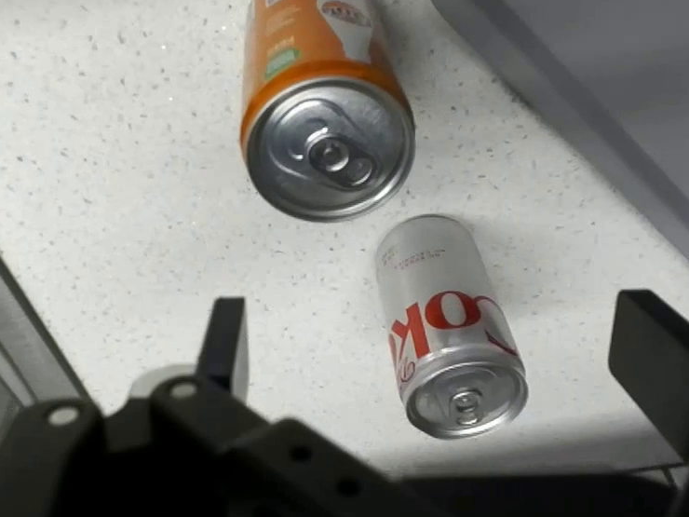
If a tracker's offset is estimated x minus true x (rightward positive), and it put the estimate on the silver-white can at (455,355) when the truth was the orange can at (327,138), is the offset negative or positive?
positive
If a sheet were pulled sideways across the picture so it covered the silver-white can at (455,355) before the orange can at (327,138), which side would it come from, right or left?
right
Would the silver-white can at (455,355) have a bigger row number than the orange can at (327,138) in an image array where row 0 is the top?
yes
